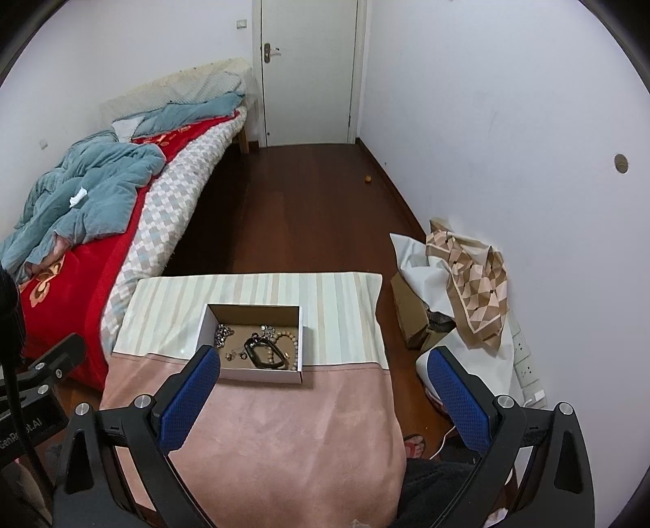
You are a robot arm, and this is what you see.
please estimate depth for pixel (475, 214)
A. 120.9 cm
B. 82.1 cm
B.
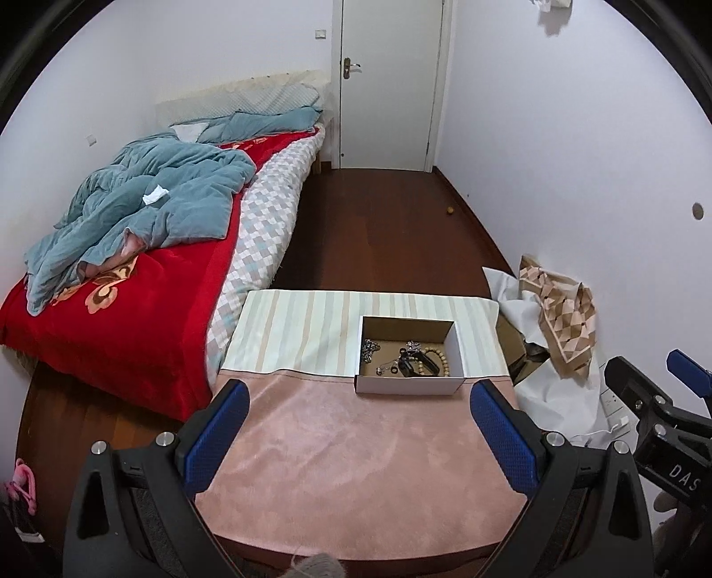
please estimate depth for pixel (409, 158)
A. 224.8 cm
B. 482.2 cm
A.
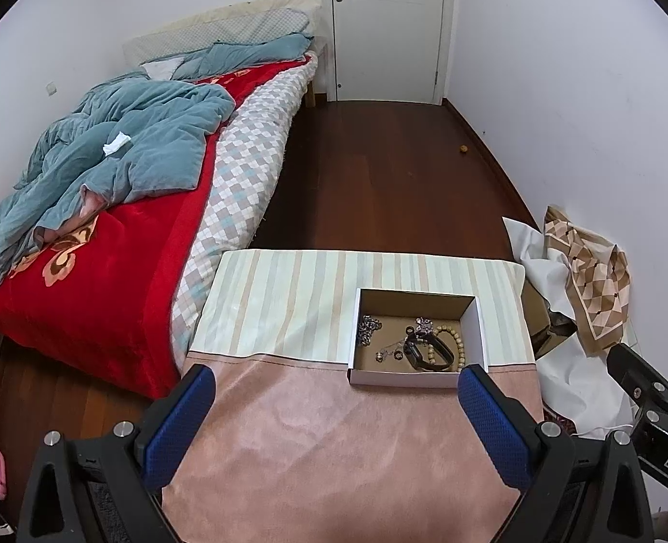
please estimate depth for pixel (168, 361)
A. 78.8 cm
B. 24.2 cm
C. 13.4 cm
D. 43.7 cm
D.
